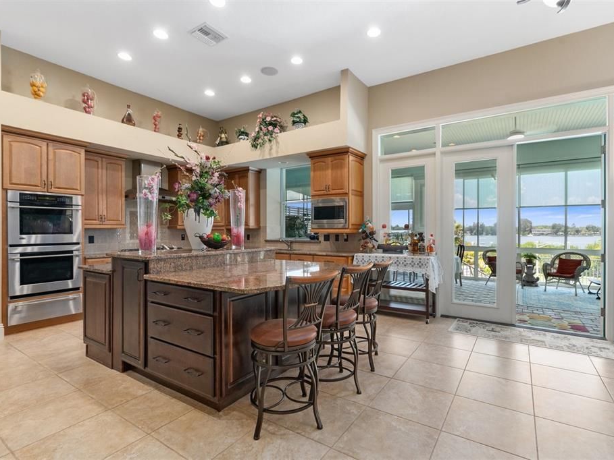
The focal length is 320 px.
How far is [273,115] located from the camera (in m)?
5.79

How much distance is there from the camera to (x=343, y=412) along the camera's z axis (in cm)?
211

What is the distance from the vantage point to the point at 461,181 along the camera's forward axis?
14.3ft

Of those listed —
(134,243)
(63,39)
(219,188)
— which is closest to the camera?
(219,188)

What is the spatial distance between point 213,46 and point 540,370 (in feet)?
16.8

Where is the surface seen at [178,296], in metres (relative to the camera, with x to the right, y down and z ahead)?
(-0.91, 0.48, 2.30)

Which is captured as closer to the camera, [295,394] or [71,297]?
[295,394]

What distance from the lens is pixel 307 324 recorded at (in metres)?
1.94

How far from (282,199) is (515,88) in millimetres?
4377

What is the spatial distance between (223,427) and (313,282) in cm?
110

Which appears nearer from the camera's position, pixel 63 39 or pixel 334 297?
pixel 334 297

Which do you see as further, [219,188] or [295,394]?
[219,188]

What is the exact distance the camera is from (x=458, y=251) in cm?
441

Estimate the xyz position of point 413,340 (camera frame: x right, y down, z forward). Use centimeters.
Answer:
(120, 124, 349)

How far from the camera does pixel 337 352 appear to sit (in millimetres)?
3108

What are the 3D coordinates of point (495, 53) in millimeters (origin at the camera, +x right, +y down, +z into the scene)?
(2508, -2345, 4084)

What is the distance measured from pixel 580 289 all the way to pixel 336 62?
6.63m

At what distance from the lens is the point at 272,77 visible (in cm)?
498

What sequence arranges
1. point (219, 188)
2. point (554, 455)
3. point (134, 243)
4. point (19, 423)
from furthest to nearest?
point (134, 243) > point (219, 188) > point (19, 423) > point (554, 455)

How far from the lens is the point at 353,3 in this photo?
3.27 metres

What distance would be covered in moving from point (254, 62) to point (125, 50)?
166 centimetres

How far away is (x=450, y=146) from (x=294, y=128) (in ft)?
8.44

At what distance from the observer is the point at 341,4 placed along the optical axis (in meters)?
3.30
